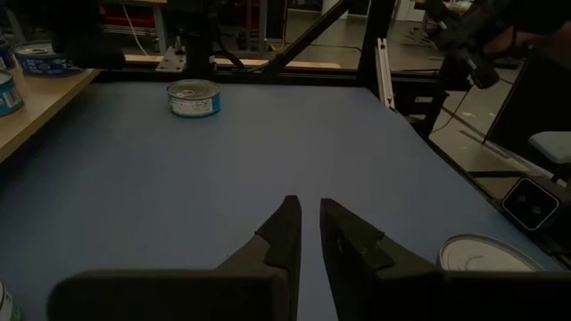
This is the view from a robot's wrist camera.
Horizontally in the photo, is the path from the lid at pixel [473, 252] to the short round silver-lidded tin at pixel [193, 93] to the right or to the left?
Left.
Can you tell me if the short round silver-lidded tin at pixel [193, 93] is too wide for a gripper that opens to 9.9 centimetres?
No.
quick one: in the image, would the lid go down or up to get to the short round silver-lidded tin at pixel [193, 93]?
Up.
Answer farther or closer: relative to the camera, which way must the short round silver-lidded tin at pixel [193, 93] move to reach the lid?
Closer.
